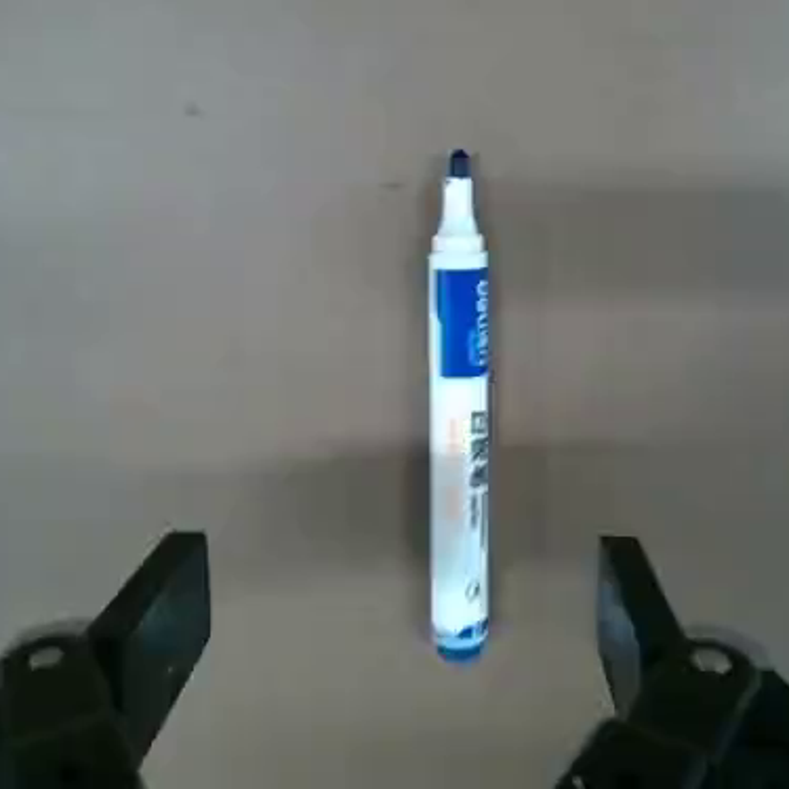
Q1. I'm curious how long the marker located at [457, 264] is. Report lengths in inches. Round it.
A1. 5 in

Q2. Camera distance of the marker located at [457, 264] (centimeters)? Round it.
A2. 21 cm

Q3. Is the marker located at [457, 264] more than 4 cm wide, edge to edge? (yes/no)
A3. no

